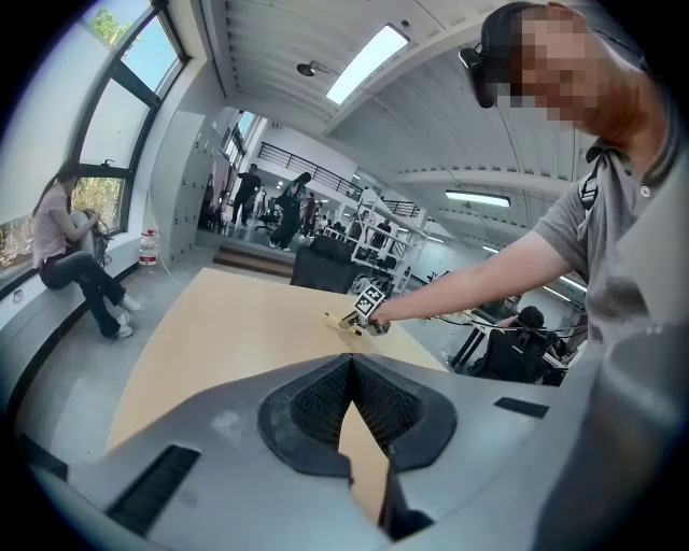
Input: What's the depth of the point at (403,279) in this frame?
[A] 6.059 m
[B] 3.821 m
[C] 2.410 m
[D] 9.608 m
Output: B
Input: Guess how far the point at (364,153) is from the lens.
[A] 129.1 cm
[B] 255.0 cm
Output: B
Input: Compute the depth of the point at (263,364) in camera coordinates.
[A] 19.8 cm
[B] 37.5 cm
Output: B
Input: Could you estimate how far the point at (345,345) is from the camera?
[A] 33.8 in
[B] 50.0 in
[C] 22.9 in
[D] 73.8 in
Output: C
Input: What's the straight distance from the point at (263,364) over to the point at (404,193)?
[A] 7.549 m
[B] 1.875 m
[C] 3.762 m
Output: C
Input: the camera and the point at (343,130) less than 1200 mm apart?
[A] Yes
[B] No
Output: B
